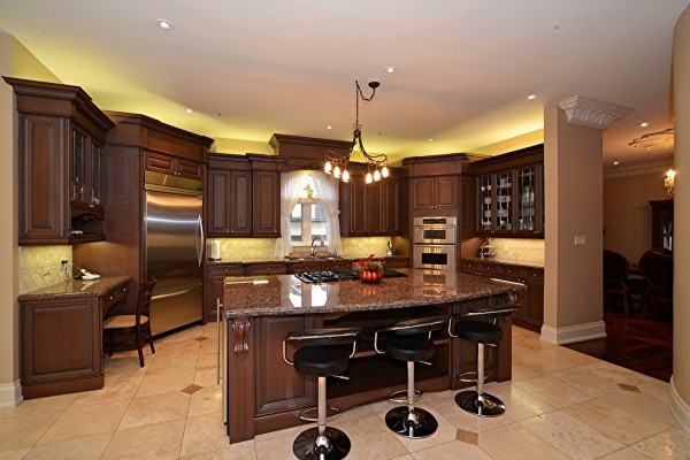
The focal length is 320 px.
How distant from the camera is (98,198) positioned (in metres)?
3.76

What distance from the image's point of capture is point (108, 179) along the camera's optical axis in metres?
3.97

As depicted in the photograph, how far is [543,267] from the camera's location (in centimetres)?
442

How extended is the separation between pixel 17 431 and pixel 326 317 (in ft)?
7.81

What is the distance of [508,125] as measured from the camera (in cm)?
504

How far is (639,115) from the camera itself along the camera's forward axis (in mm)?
4539

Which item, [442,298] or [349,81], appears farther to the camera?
[349,81]

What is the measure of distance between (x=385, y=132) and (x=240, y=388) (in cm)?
446

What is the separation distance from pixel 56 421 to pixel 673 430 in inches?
182

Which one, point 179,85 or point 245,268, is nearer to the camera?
point 179,85

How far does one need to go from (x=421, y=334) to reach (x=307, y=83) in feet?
9.35

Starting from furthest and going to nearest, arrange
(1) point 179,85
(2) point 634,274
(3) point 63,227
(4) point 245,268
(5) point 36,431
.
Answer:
(2) point 634,274 > (4) point 245,268 > (1) point 179,85 > (3) point 63,227 > (5) point 36,431

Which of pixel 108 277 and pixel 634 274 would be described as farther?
pixel 634 274

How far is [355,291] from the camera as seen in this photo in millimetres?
2631

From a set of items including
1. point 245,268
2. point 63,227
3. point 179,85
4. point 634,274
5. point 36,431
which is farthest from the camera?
point 634,274

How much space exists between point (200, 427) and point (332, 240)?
3969 millimetres

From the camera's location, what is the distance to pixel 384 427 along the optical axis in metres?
2.40

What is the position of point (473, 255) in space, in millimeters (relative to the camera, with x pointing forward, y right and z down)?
(5996, 2379, 480)

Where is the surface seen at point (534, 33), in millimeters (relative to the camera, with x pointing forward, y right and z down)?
(2691, 1576, -1633)

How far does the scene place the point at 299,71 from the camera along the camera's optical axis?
3336 mm

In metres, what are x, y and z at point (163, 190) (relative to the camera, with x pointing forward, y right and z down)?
(4.29, -2.41, -0.53)

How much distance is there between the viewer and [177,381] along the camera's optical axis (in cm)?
314

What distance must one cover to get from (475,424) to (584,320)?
2.94 m
